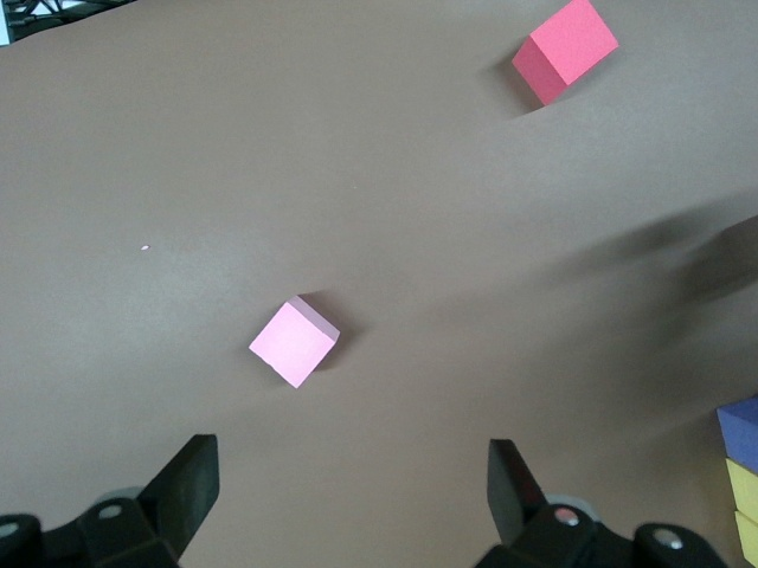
In the hand cam, gripper up or down to aim squarely at the pink cube near (x=570, y=44)?
a. up
b. down
a
Left/right offset of the pink cube near (x=570, y=44) with respect to the end effector?
a. left: 18.3 centimeters
b. right: 18.3 centimeters
b
Going 40 centimeters along the direction the fingers point: short of the pink cube near (x=570, y=44) still?
a. Yes
b. No
b
Relative to where the hand is now, is the pink block near (x=299, y=337) left or right?
a. right
b. left
b
